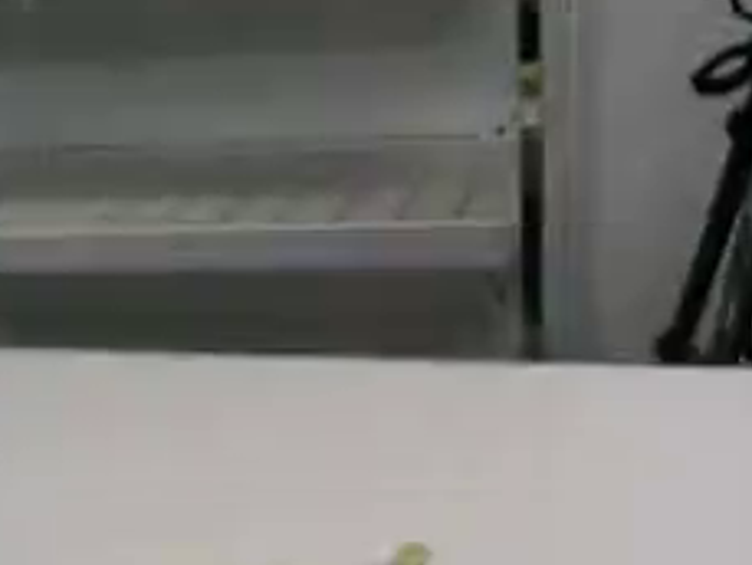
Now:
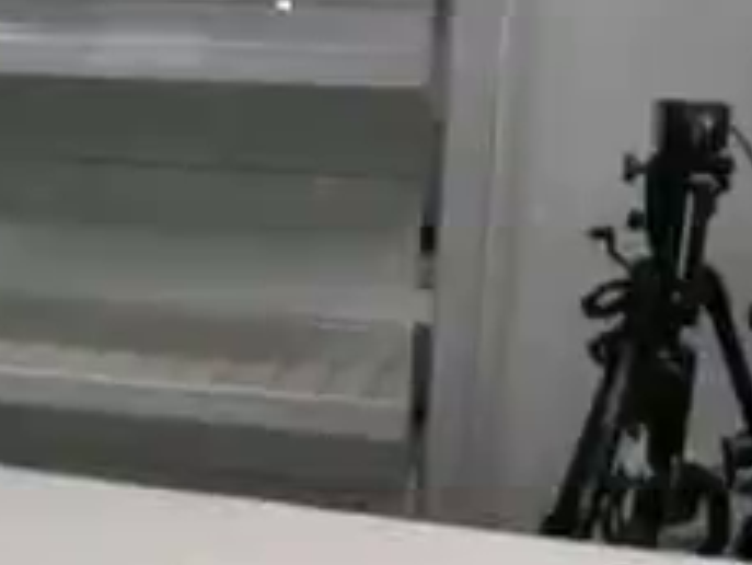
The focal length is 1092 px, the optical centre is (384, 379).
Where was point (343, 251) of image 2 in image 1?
[399, 53]
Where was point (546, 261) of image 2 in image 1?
[636, 39]
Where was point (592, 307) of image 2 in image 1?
[706, 83]
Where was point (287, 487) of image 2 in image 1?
[364, 335]
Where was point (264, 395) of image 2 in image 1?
[336, 229]
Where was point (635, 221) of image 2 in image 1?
out of view
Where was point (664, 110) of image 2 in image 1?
out of view
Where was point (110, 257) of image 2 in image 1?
[130, 94]
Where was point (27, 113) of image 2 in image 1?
out of view
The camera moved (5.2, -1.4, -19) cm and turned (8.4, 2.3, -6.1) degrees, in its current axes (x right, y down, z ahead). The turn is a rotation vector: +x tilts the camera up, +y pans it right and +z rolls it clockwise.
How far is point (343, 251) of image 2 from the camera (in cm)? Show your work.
Same point in image 1: (399, 53)
Lens distortion: small
With the camera's turn undone = (399, 53) rotated by (-8.4, -2.3, 6.1) degrees = (380, 222)
Parallax in x = 380 - 343 = 37 px
Pixels from centre = 380 - 384 = -4 px
Depth = (focal length · move right - pixels from centre · move ahead) / parallax = (1092 · 5.2 - (-4) · (-19)) / 37 = (5678.4 - 76) / 37 = 5602.4 / 37 = 151.4 cm
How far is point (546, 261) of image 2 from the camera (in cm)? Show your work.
Same point in image 1: (636, 39)
Lens distortion: small
With the camera's turn undone = (636, 39) rotated by (-8.4, -2.3, 6.1) degrees = (608, 235)
Parallax in x = 608 - 546 = 62 px
Pixels from centre = 608 - 384 = 224 px
Depth = (focal length · move right - pixels from centre · move ahead) / parallax = (1092 · 5.2 - 224 · (-19)) / 62 = (5678.4 - (-4256)) / 62 = 9934.4 / 62 = 160.2 cm
